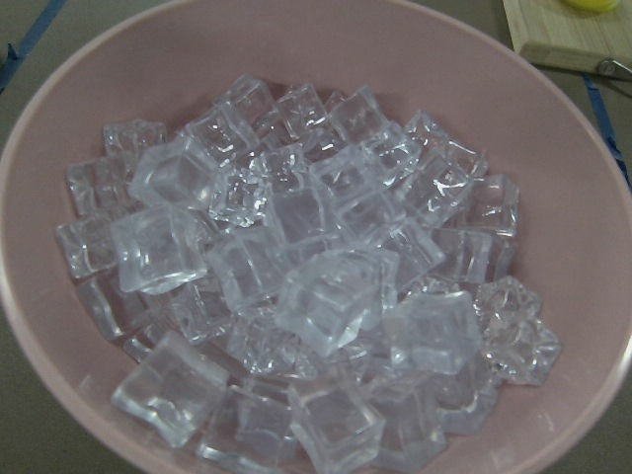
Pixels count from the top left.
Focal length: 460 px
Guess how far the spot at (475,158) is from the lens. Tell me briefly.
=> Looking through the camera, the spot at (475,158) is about 21.1 cm away.
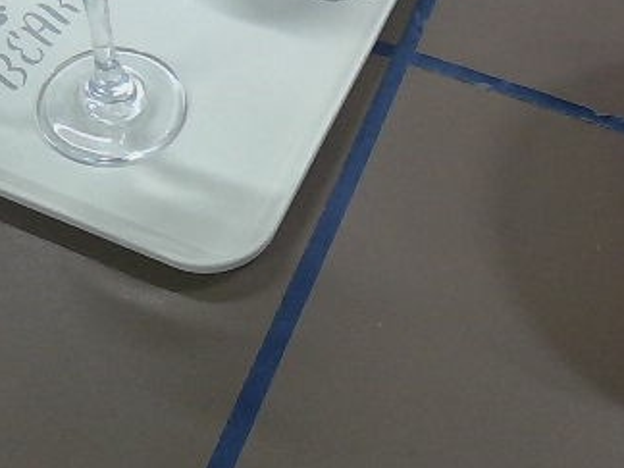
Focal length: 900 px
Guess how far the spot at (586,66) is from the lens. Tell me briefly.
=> Looking through the camera, the spot at (586,66) is about 46.7 cm away.
